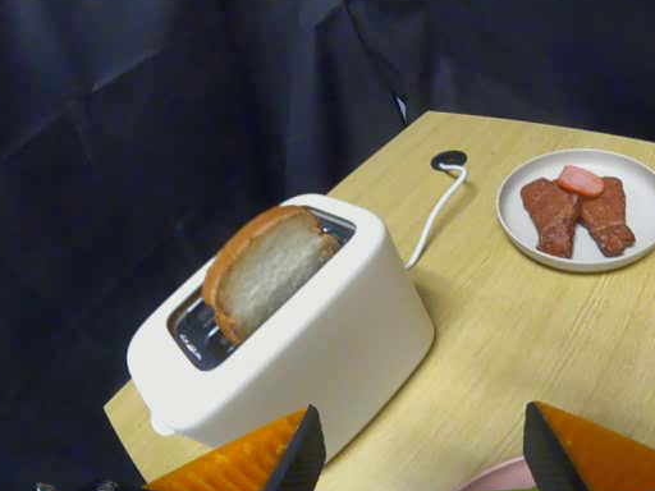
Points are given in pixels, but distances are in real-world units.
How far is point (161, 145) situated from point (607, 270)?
83.5 cm

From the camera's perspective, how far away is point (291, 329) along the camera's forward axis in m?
0.245

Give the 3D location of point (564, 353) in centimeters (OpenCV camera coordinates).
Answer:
(19.9, 11.0, 30.9)

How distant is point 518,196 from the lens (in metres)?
0.470

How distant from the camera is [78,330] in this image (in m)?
0.803

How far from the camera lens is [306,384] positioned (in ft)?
0.868

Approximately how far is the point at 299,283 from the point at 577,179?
353 millimetres

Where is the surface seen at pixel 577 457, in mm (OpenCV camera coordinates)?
(62, 66, 83)

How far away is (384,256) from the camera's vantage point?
0.279m

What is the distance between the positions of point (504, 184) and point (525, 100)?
464 mm

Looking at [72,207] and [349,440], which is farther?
[72,207]

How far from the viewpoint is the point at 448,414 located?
1.035 feet

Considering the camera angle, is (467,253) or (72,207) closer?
(467,253)

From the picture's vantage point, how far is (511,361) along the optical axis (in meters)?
0.328

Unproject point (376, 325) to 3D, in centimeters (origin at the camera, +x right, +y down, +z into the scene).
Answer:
(3.4, 6.6, 29.4)

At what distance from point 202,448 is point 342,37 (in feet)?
3.244

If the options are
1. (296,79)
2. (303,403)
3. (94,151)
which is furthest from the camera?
(296,79)

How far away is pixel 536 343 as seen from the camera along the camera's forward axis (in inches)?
12.96

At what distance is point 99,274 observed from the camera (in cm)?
81.2

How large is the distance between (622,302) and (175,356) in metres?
0.378

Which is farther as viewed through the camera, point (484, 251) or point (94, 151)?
point (94, 151)

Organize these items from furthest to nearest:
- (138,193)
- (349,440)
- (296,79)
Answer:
(296,79) → (138,193) → (349,440)

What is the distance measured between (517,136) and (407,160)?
185 millimetres
